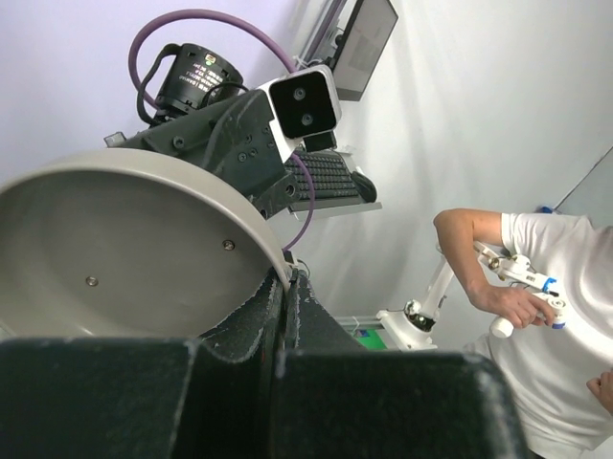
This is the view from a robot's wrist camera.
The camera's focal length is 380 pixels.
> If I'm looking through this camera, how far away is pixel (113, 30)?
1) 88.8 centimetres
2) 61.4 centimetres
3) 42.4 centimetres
2
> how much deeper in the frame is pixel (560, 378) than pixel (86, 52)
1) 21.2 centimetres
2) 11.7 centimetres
1
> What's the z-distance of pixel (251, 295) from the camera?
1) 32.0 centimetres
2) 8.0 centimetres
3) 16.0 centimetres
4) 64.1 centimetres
3
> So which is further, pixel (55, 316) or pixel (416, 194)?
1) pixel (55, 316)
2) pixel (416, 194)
2
